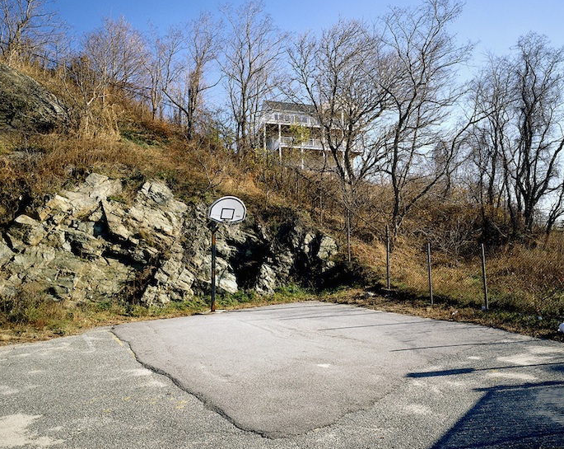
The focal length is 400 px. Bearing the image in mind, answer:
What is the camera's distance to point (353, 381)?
176 inches

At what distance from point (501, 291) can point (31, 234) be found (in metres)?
11.8

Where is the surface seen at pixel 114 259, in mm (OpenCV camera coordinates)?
(-4691, 974, 11112)

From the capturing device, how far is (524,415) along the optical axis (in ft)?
11.0

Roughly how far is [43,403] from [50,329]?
4.55 meters

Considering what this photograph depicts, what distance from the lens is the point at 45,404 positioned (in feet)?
13.1

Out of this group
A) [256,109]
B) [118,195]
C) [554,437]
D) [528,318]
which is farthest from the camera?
[256,109]

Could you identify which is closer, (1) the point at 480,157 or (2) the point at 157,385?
(2) the point at 157,385

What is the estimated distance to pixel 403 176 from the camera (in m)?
19.5

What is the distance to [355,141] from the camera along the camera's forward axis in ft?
66.9

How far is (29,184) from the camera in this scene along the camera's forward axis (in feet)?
35.3

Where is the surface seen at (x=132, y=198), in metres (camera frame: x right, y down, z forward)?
(-4.56, -0.77, 12.24)

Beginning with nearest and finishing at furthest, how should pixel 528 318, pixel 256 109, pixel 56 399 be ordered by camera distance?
pixel 56 399 → pixel 528 318 → pixel 256 109

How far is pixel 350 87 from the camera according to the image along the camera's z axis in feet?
64.7

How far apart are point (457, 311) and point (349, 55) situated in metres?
14.6

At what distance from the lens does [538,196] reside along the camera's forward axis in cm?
2305

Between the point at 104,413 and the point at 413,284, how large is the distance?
31.9 feet

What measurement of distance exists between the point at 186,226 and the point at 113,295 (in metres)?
3.26

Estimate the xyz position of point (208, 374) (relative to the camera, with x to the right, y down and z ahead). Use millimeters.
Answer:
(-911, 1869, 4877)

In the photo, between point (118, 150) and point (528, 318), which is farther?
point (118, 150)

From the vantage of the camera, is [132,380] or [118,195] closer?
[132,380]

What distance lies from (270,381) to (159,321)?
551 cm

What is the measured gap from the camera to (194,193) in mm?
14024
